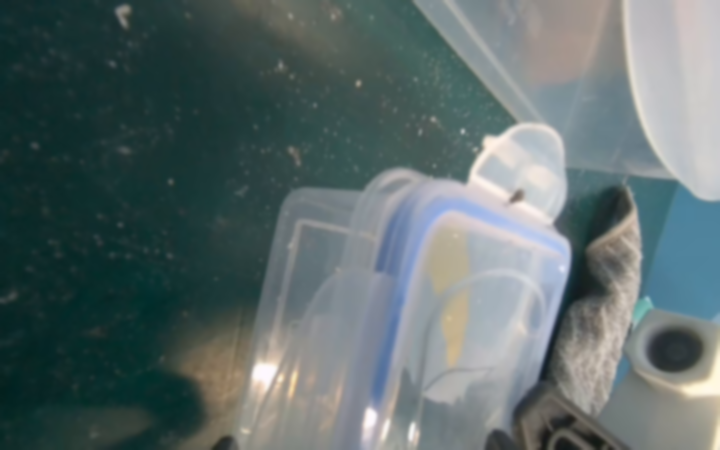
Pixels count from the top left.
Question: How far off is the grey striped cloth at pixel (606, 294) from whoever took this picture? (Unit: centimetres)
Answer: 27.0 cm

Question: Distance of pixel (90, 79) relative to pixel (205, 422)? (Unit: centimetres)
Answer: 8.5 cm

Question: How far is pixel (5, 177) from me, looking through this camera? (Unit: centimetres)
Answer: 6.4 cm

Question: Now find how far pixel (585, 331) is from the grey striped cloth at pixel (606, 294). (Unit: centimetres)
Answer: 3.1 cm

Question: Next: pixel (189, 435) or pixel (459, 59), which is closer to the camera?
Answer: pixel (189, 435)

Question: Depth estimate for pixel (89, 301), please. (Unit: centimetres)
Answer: 7.5 cm

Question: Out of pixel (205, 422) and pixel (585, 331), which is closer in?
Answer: pixel (205, 422)

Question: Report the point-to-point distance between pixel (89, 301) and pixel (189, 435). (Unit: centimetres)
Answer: 4.6 cm

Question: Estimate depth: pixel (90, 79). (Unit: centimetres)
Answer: 7.0 cm

